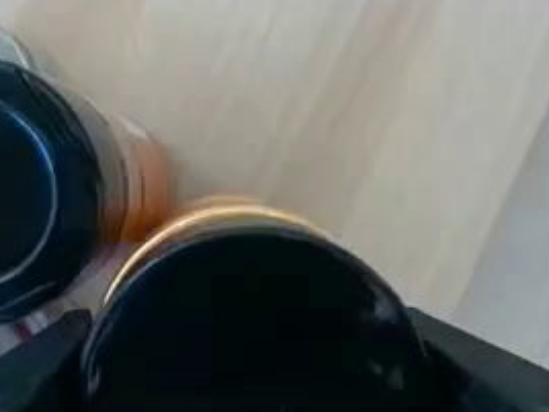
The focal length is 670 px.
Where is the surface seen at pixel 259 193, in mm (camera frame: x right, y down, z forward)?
(-5, -4, 205)

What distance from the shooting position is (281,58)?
203mm

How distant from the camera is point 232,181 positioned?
204mm

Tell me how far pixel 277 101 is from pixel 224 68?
0.019m

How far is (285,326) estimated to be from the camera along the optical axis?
3.34 inches

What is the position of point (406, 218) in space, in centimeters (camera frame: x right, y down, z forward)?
(3.9, 0.4, 20.7)

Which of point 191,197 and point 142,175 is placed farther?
point 191,197

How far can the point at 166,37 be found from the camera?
202mm

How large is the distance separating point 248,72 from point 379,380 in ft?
0.439

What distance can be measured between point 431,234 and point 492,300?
0.063 metres

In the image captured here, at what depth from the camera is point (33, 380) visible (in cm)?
7.4

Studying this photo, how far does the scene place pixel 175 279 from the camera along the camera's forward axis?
0.272 ft

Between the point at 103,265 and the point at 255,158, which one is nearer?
the point at 103,265

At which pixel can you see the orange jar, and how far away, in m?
[252, 392], 0.084 m

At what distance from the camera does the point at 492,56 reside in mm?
206

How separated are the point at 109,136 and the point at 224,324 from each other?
0.057 meters

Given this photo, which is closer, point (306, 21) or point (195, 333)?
point (195, 333)

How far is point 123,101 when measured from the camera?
202mm
